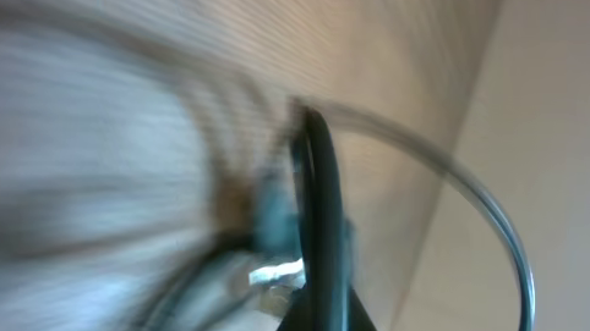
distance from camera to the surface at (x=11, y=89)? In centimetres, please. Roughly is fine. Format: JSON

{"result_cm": 7}

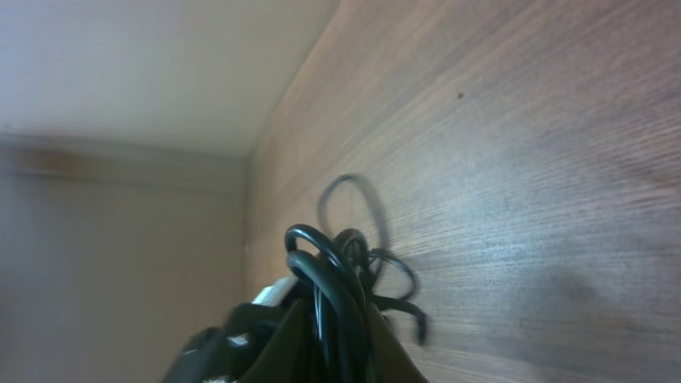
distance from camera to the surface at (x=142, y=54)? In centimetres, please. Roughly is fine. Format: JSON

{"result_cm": 60}

